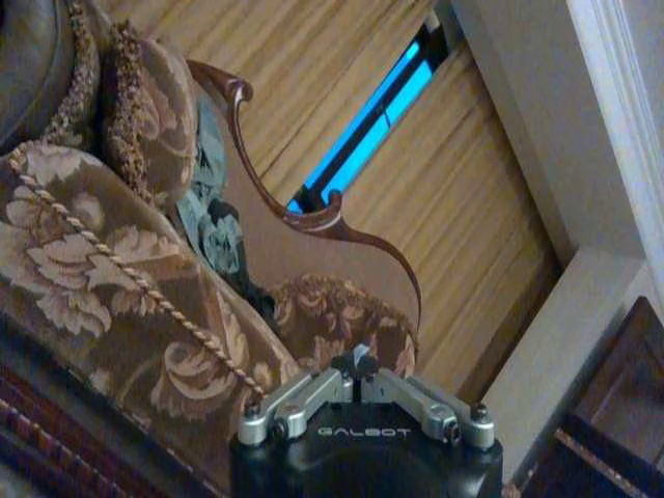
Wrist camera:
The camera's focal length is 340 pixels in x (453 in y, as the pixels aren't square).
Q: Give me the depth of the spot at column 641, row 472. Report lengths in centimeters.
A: Roughly 51.6 cm from the viewpoint.
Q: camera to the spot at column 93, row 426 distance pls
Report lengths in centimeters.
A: Roughly 64.3 cm from the viewpoint.
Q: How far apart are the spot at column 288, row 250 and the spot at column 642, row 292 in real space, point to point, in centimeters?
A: About 258.6 cm apart.
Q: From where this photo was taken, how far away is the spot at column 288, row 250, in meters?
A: Roughly 1.616 m from the viewpoint.
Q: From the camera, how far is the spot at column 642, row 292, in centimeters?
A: It's about 242.2 cm away.
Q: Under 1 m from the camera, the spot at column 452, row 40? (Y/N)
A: N.
